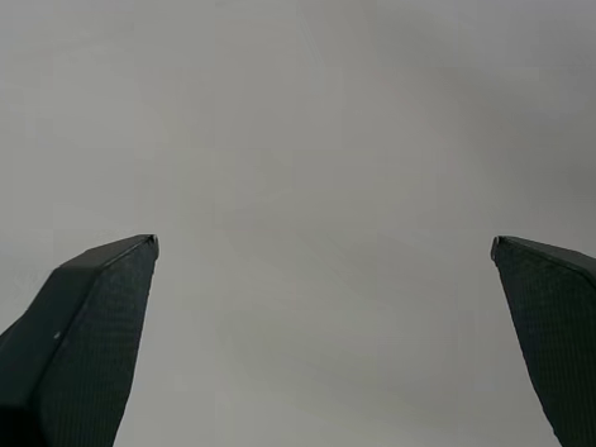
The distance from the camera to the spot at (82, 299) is 68 mm.
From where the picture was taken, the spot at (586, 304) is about 72 mm away.
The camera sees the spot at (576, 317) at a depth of 74 mm.
